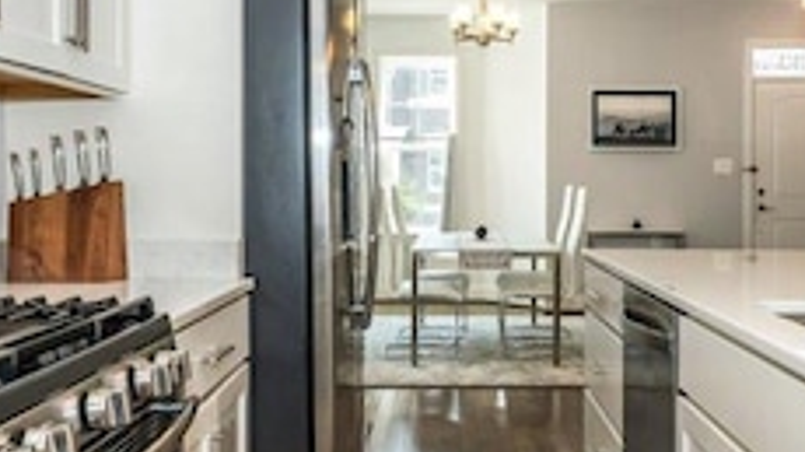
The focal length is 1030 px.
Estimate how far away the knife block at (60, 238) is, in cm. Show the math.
Edges: (6, 231), (126, 231)
Physical span ≈ 27.5 cm
Span in the image = 126 - 6 = 120 px
Distance from the camera = focal length × physical span / span in the image = 1030 × 27.5 / 120 = 236.0 cm
